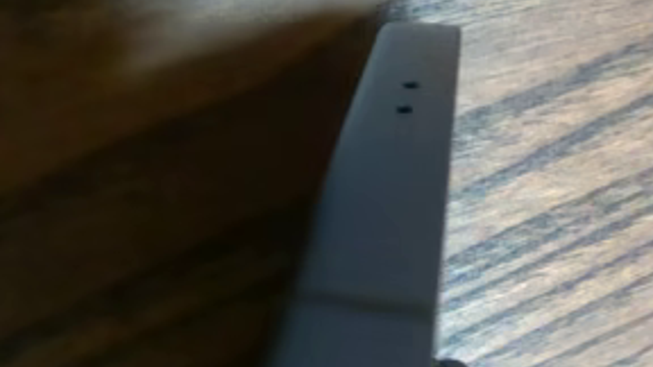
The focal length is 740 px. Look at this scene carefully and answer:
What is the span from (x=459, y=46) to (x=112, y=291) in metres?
0.047

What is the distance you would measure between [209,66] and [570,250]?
0.194 feet

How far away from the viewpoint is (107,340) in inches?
3.42

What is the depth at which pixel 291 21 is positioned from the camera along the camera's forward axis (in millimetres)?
76

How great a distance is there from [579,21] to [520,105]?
0.040 feet

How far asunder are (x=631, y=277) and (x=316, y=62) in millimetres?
64

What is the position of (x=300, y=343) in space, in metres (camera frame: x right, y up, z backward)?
(-0.002, -0.011, -0.050)

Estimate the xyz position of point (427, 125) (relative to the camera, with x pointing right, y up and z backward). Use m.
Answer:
(0.009, 0.005, -0.067)

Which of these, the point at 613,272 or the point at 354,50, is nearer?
the point at 354,50

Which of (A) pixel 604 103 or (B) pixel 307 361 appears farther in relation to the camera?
(A) pixel 604 103

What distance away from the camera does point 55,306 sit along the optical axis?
83mm

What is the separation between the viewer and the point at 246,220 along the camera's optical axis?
0.085 metres

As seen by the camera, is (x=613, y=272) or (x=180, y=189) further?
(x=613, y=272)

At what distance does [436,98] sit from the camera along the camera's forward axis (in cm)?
7.0

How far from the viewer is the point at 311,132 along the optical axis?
8.2 centimetres

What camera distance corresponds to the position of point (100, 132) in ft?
0.246

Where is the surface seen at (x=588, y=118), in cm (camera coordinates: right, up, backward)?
(3.4, 0.8, -9.4)

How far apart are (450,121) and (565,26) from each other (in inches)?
1.14

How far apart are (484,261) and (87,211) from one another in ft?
0.170

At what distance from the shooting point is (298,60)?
78 millimetres

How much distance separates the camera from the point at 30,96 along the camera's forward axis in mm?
71

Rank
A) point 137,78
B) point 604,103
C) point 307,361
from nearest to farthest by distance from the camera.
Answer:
point 307,361, point 137,78, point 604,103

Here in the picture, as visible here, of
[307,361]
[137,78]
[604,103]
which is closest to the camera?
[307,361]
